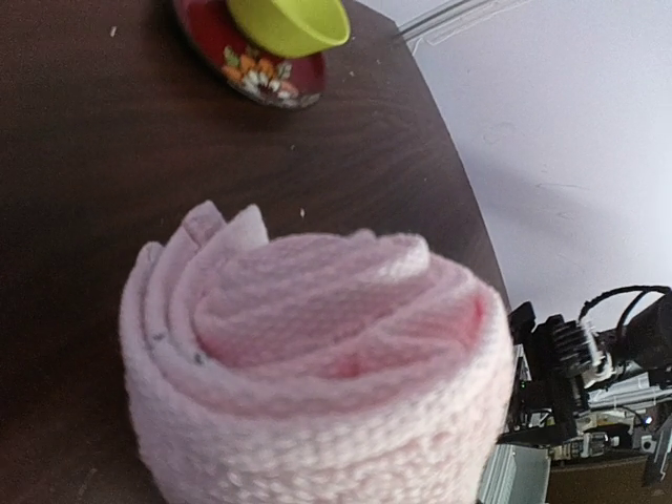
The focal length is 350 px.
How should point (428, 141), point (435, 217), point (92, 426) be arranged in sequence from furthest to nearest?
1. point (428, 141)
2. point (435, 217)
3. point (92, 426)

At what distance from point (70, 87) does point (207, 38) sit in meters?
0.103

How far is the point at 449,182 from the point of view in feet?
1.820

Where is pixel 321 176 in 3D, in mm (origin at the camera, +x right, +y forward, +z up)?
(-19, 280, 69)

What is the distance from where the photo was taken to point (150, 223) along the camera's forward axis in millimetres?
157

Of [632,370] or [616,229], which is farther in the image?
[616,229]

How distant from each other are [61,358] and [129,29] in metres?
0.189

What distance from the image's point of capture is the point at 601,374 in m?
0.248

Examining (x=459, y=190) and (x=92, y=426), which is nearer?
(x=92, y=426)

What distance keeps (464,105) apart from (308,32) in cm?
56.9

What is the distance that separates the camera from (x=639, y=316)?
0.235 metres

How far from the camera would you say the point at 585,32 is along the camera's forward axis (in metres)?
0.480

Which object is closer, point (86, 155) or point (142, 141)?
point (86, 155)

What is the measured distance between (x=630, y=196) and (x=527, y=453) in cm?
57.8

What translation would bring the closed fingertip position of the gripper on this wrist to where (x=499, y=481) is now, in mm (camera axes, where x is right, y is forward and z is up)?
(249, 370, -303)

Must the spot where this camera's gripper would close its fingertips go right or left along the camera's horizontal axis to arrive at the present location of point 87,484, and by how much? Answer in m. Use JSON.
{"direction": "left", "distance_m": 0.108}

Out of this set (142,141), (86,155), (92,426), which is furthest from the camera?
(142,141)

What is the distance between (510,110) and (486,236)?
0.883 ft

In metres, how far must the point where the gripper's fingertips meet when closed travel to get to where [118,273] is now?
0.123

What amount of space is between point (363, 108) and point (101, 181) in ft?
0.995

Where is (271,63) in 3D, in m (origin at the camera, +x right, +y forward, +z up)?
(-0.058, 0.246, 0.157)

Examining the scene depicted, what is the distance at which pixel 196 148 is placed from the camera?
0.188 meters

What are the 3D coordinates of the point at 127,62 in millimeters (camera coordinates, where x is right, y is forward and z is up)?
(-126, 155, 115)

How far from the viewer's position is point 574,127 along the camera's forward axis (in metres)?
0.571

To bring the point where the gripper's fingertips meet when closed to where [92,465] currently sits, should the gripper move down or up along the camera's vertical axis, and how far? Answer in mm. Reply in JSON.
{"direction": "down", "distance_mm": 32}

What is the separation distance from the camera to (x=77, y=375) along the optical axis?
112mm

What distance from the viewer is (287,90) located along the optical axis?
25.0cm
